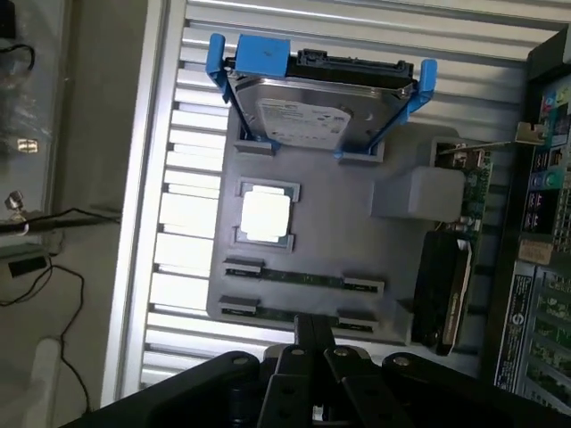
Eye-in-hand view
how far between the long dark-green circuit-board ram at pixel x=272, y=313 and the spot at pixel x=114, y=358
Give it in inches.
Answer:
6.5
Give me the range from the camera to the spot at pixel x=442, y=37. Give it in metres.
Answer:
0.332
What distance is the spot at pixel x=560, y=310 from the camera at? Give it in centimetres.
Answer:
28.0
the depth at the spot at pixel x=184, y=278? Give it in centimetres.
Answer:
34.3
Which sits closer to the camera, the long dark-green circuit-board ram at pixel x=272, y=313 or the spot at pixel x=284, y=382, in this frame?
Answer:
spot at pixel x=284, y=382
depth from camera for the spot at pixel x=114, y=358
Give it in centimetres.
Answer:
34.4
